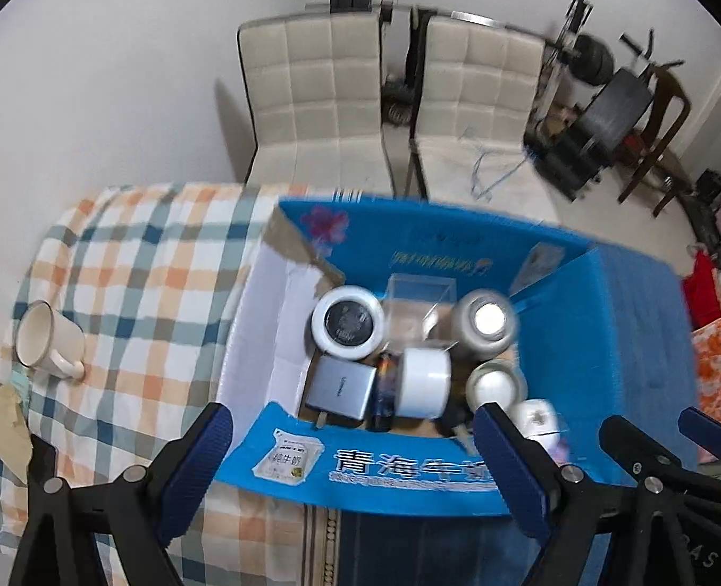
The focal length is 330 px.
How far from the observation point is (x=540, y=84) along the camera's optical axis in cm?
141.7

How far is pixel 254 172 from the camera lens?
0.881 metres

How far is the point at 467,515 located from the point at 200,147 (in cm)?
106.3

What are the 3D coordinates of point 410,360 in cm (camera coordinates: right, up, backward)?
(4.2, -5.7, -26.7)

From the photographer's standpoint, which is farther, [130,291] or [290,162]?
[290,162]

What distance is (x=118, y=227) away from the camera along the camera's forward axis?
15.19 inches

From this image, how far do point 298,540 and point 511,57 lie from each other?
1.150m

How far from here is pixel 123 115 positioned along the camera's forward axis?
0.481 metres

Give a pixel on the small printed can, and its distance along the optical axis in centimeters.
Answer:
(384, 384), 29.6 centimeters

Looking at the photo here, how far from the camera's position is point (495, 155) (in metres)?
0.915

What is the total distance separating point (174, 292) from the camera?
1.169 feet

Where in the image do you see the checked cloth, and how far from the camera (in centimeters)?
(136, 292), 35.3 centimeters

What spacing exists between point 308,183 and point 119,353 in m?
0.670

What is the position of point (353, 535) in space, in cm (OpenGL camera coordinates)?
(-0.5, -23.4, -25.1)

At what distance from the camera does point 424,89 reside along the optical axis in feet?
2.617

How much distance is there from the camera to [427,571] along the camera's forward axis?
0.233 metres

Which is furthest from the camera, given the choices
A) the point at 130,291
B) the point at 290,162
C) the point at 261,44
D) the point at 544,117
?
the point at 544,117

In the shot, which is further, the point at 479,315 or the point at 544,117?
the point at 544,117

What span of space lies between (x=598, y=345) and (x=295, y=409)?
298 millimetres
